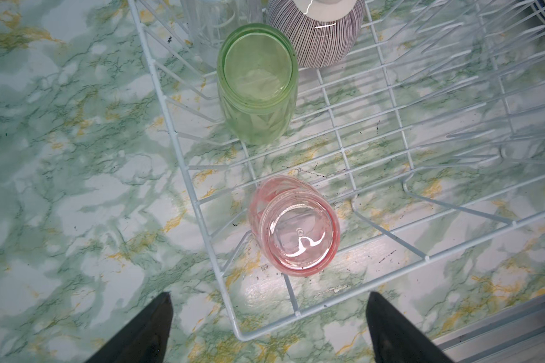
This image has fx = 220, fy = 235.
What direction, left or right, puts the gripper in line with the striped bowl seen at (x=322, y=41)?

right

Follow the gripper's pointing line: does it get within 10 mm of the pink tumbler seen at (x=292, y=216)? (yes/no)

no

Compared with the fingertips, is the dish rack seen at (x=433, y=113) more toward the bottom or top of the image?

top

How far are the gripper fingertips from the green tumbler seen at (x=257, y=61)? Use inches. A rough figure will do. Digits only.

6

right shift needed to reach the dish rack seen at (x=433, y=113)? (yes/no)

yes

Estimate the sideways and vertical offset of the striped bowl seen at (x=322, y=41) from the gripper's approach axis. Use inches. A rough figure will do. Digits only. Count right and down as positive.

2, -4

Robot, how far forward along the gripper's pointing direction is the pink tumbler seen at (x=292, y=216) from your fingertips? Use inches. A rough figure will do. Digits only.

3

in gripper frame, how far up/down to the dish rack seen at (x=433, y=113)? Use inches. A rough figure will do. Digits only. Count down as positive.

-1

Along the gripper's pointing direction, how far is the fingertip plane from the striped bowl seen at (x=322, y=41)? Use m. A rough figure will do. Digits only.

0.20

